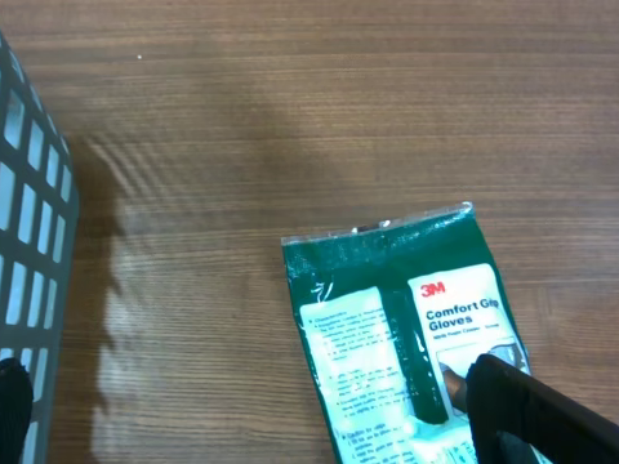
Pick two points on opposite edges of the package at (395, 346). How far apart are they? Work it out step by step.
True size ≈ 12.9 cm
Endpoints: (309, 364), (514, 323)
Apparent size = √((514 - 309)² + (364 - 323)²) = 209 px
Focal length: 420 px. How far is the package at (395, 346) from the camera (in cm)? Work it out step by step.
Distance = focal length · true size / apparent size = 420 · 12.9 / 209 = 25.9 cm
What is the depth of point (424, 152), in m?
0.305
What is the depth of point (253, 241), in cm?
28.7
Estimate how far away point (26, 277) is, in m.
0.199
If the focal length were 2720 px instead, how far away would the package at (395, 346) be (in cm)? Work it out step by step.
Distance = focal length · true size / apparent size = 2720 · 12.9 / 209 = 167.9 cm
